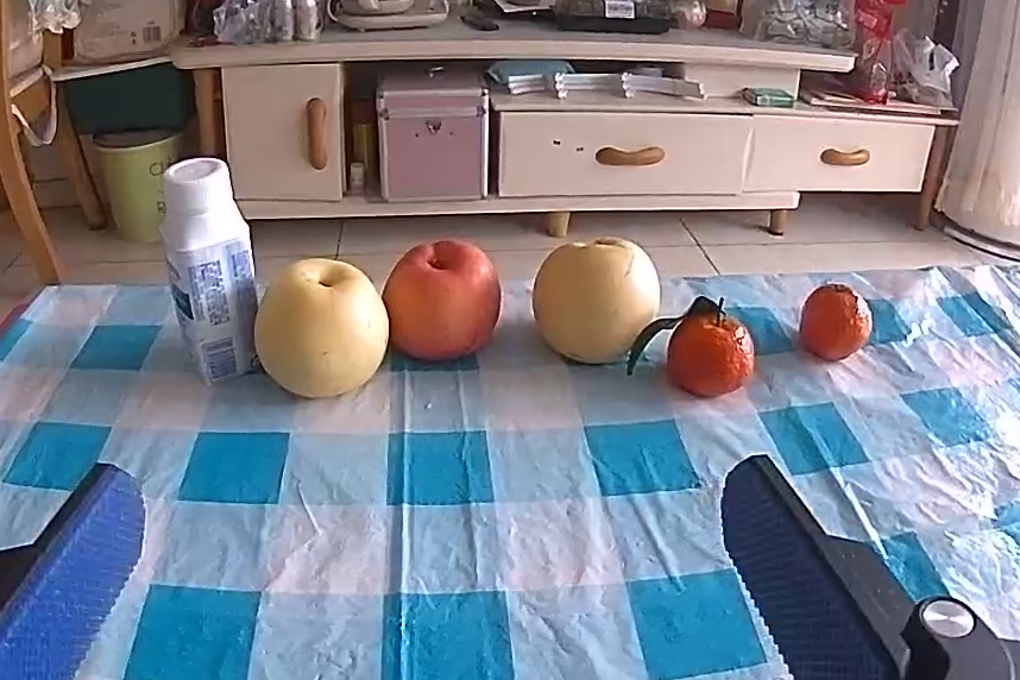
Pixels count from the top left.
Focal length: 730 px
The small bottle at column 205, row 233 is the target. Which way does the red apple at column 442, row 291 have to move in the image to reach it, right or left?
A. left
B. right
A. left
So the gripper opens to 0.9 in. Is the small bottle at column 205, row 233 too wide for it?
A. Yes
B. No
A. Yes
